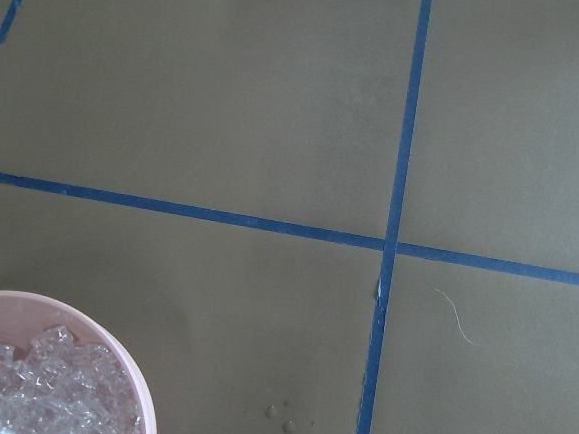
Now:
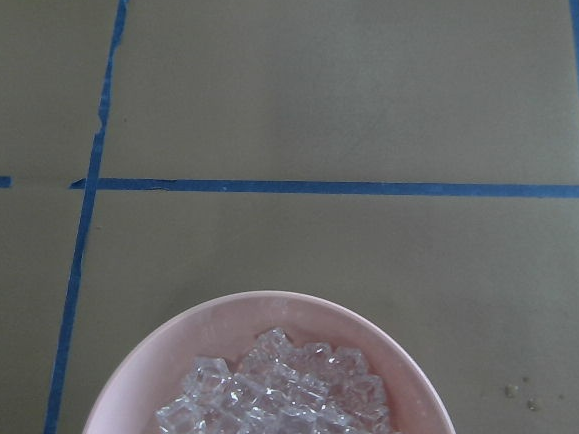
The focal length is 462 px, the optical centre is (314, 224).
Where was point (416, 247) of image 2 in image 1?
[221, 271]
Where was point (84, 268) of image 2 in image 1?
out of view
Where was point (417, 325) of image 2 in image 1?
[204, 341]
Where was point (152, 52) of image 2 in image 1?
[29, 55]
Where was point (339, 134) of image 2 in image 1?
[178, 158]
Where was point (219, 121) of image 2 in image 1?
[74, 129]
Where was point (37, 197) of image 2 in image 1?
out of view
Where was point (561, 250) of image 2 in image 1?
[346, 293]
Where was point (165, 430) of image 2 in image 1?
out of view
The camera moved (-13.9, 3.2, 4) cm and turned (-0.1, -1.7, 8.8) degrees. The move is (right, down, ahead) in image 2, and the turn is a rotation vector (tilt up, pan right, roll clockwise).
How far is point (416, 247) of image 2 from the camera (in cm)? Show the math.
Match in image 1: (221, 271)
Lens distortion: small
Corrected for the turn = (221, 271) rotated by (0.1, 1.7, -8.8) degrees = (243, 282)
Parallax in x = 243 - 416 = -173 px
Pixels from centre = 243 - 314 = -71 px
Depth = (focal length · move right - pixels from centre · move ahead) / parallax = (462 · (-13.9) - (-71) · 4) / (-173) = (-6421.8 - (-284)) / (-173) = -6137.8 / (-173) = 35.5 cm
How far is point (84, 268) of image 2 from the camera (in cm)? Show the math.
Match in image 1: out of view, so can't triangulate
Depth by eye ≈ 37.0 cm
